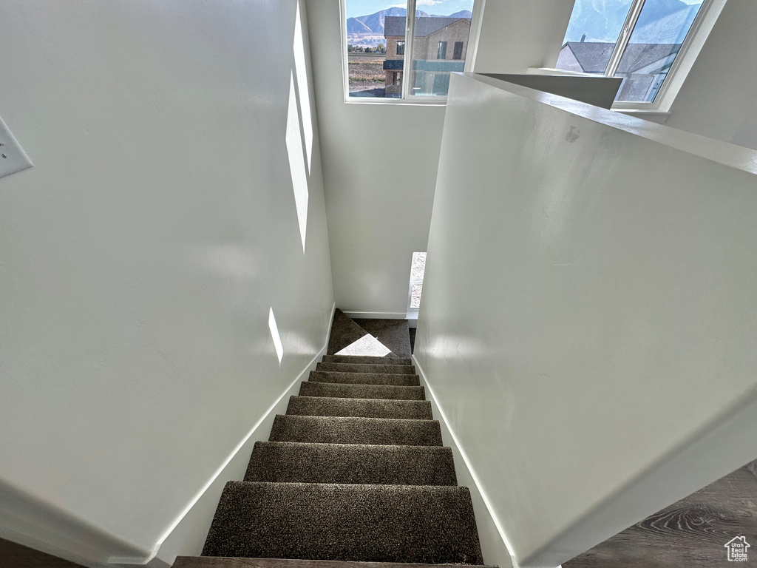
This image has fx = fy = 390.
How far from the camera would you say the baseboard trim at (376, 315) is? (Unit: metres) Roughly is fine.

4.9

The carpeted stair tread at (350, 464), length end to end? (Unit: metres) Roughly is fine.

0.9

